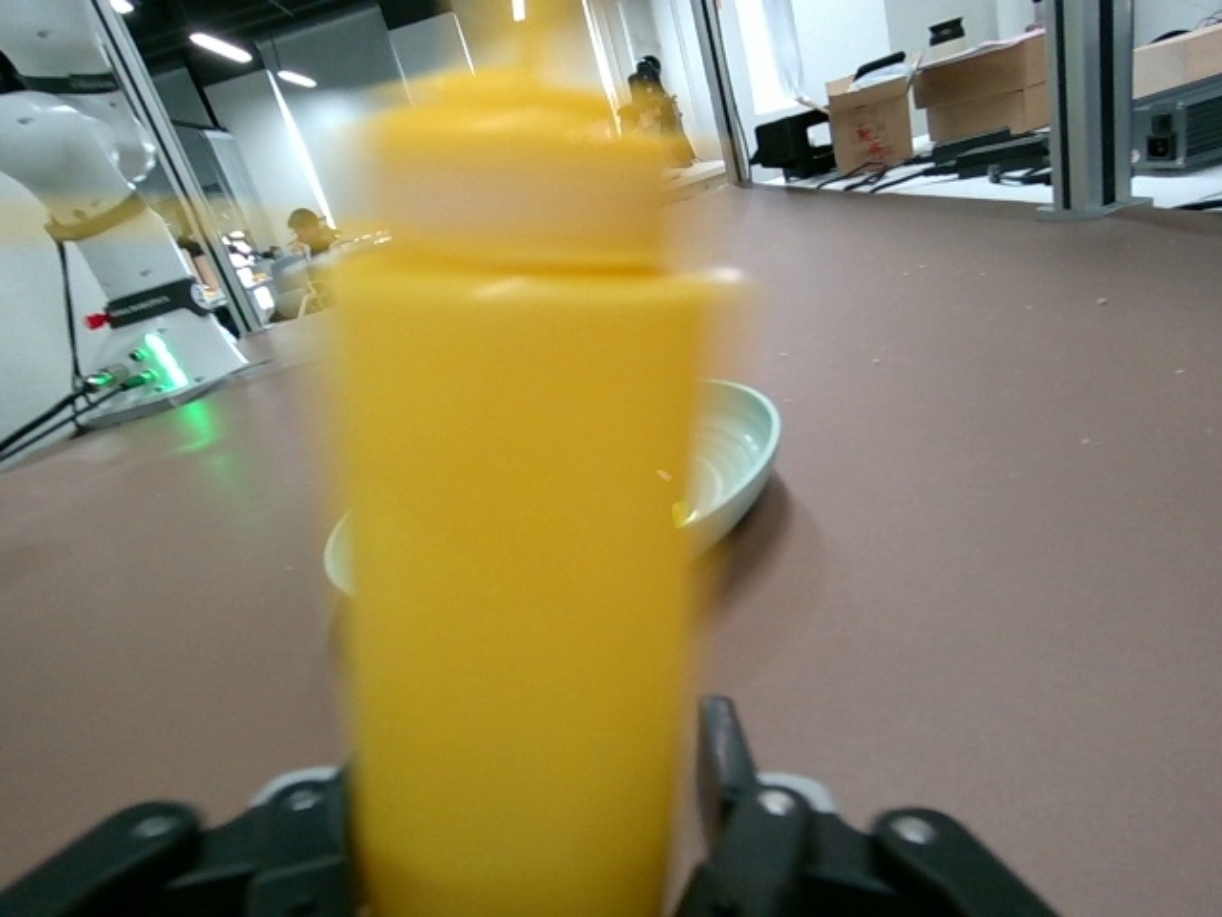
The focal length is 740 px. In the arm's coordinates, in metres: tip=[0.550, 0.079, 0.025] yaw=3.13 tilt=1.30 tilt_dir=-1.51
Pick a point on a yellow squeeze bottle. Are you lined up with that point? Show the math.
Yellow squeeze bottle: at (524, 339)
Where the gripper would land if lowered straight down: (606, 826)
Offset right in the image ≈ 0.028 m (measured parallel to the ground, though from here the point appears left of the landing spot)
Offset up in the image ≈ -0.044 m (measured parallel to the ground, though from here the point appears above the landing spot)
Image right, in the arm's axes = (cos(yaw), sin(yaw)) = (cos(3.13), sin(3.13)) = (-1.000, 0.012)
Image up, in the arm's axes = (-sin(yaw), cos(yaw)) = (-0.012, -1.000)
Move = offset right × image right + offset up × image up = 0.028 × (-1.000, 0.012) + (-0.044) × (-0.012, -1.000) = (-0.027, 0.044) m
Goal = tip + move = (0.550, 0.079) + (-0.027, 0.044) = (0.523, 0.123) m
Distance to move = √((-0.027)² + 0.044²) = 0.052 m
Lined up (within 0.02 m)? 0.052 ≥ 0.02, so no
